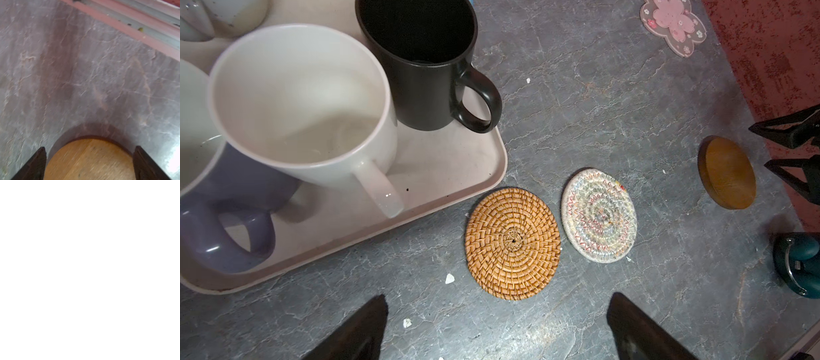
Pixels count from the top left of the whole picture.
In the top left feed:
sideways offset of the amber disc @ column 91, row 168 from fingertips - right: 4 millimeters
gripper-frame vertical shift to the amber disc @ column 91, row 168 - down: 34 millimeters
the amber disc @ column 91, row 168 depth along approach from the fingertips - 11 millimeters
